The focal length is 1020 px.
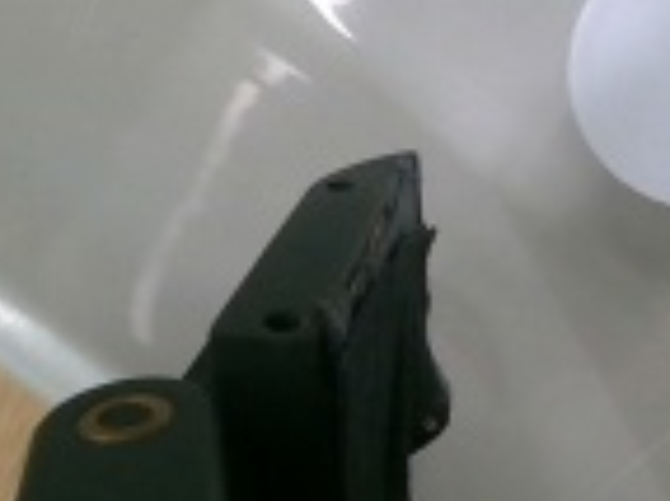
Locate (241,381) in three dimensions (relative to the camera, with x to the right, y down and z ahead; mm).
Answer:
(-6, 9, 75)

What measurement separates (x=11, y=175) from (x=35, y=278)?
0.067ft

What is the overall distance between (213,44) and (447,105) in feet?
0.166

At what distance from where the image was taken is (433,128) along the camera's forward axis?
20.2 cm

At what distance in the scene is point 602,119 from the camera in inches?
5.67

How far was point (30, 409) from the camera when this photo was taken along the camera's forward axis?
9.77 inches

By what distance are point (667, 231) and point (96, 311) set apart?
0.447ft

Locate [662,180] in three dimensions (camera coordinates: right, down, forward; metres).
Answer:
(0.047, -0.010, 0.142)

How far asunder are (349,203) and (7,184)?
0.118 ft

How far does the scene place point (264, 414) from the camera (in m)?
0.076

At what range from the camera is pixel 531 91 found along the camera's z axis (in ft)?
0.645

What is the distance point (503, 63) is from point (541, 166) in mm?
22

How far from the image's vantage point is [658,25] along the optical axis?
0.455ft

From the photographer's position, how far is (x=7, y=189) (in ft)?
0.354

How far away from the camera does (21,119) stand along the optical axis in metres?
0.120

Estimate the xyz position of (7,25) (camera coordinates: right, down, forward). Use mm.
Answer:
(-38, -28, 135)

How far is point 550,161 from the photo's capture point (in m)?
0.198
